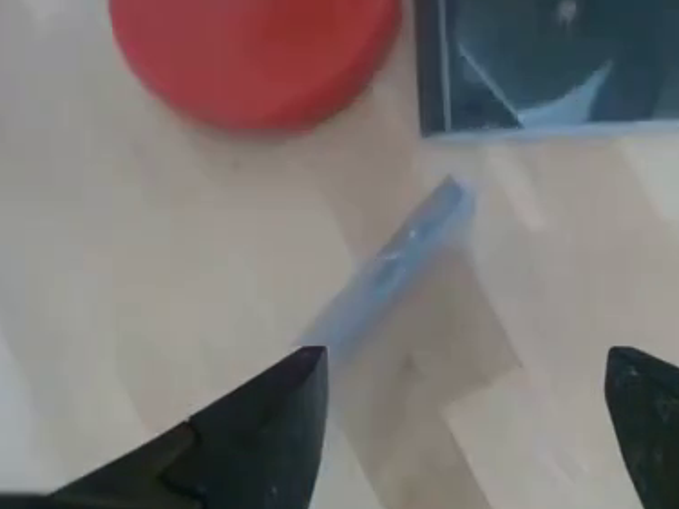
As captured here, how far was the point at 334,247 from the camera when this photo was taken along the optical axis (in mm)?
300

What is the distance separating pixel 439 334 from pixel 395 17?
15.9 centimetres

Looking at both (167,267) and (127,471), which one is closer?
(127,471)

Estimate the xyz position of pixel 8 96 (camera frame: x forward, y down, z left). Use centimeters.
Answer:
(33.8, -8.4, 17.7)

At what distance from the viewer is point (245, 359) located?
0.998 feet

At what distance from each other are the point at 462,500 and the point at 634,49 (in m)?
0.238

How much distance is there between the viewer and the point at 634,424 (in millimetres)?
88

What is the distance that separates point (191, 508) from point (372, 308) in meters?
0.235

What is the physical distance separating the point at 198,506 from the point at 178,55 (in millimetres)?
273

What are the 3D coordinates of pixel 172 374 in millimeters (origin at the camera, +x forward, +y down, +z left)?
(310, 62, 85)

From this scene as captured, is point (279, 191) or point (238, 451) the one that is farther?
point (279, 191)

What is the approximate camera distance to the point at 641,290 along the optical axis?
0.272m

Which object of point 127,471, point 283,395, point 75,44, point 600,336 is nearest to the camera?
point 127,471

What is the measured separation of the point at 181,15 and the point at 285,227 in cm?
11.3

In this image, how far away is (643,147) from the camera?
277 mm

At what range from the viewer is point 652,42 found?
27.7cm

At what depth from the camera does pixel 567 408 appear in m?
0.274

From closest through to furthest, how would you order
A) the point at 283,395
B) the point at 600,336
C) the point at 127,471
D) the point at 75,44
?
the point at 127,471
the point at 283,395
the point at 600,336
the point at 75,44

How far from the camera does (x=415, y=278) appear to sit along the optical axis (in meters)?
0.292

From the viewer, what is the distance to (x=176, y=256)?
315 millimetres

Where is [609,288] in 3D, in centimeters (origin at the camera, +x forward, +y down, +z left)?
(27.5, 1.7, -13.2)

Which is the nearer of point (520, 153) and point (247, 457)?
point (247, 457)

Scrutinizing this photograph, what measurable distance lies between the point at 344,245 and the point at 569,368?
12.7 cm
